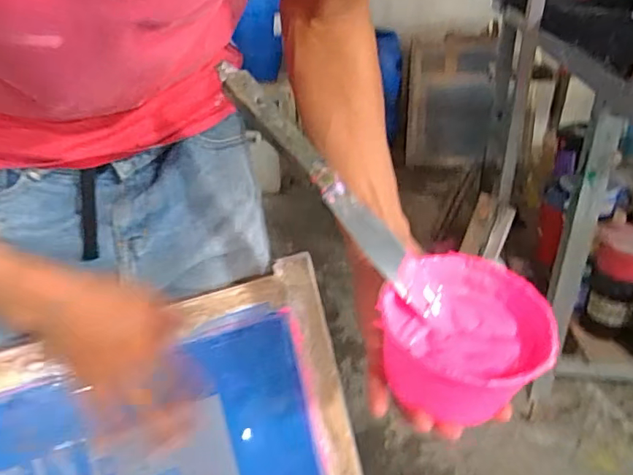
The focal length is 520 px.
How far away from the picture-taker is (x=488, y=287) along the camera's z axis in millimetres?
393

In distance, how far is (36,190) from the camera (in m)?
0.464

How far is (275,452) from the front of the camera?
1.747 ft

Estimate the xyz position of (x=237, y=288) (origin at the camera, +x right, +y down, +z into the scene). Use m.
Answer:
(-0.081, 0.053, 0.529)

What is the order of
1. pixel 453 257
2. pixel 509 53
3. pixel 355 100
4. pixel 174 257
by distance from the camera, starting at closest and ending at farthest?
pixel 453 257 < pixel 355 100 < pixel 174 257 < pixel 509 53

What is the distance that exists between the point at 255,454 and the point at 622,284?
0.910 metres

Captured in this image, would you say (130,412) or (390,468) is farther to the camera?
(390,468)

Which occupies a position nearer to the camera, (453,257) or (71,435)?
(453,257)

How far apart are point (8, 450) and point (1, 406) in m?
0.040

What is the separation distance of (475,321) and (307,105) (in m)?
0.231

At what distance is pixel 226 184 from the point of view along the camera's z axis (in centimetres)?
53.1

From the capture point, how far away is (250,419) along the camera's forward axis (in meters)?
0.527

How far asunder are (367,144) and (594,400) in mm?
1010

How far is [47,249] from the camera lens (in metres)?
0.482

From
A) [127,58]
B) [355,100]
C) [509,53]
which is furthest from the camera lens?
[509,53]

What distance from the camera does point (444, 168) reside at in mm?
2040

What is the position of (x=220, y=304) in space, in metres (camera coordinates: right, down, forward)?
(-0.098, 0.068, 0.522)

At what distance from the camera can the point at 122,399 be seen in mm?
461

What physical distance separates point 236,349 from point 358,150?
9.31 inches

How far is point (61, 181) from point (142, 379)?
19.8cm

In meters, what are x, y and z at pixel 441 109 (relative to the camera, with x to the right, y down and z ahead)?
(0.496, -0.511, 2.065)

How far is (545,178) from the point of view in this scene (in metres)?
1.463

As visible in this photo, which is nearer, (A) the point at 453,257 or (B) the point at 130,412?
(A) the point at 453,257
